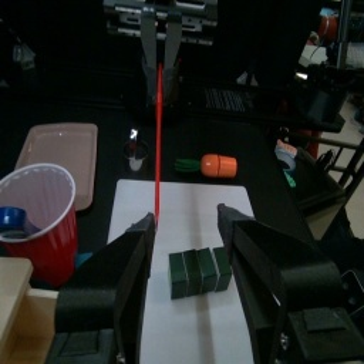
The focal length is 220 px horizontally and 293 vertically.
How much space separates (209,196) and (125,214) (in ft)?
0.513

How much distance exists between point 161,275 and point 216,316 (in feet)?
0.290

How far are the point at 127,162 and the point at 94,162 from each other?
65mm

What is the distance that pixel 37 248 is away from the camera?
23.2 cm

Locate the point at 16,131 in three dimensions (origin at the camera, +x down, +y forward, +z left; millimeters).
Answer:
(-88, 469, 359)

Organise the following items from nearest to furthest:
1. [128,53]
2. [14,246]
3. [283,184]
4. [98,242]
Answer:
[14,246], [98,242], [283,184], [128,53]

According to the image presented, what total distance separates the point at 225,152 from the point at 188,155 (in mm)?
89

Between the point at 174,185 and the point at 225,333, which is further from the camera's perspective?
the point at 174,185

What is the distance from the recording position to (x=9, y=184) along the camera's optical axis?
0.873ft

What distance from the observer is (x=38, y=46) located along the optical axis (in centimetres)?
66.2

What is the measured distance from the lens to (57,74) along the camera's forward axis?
2.042 ft

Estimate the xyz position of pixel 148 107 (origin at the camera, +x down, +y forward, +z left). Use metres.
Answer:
(-0.143, 0.533, 0.082)

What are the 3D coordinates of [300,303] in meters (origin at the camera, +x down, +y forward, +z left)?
(0.025, 0.062, -0.034)

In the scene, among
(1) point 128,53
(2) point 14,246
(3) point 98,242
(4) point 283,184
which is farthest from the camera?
(1) point 128,53

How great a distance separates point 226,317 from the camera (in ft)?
0.968

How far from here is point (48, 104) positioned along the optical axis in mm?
544

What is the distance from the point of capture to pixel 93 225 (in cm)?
35.7

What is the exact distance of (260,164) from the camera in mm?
499

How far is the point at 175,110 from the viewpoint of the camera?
561 millimetres

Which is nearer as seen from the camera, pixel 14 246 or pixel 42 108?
pixel 14 246

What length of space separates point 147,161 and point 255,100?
39.6cm

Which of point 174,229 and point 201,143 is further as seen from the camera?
point 201,143

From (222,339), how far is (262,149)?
1.180ft
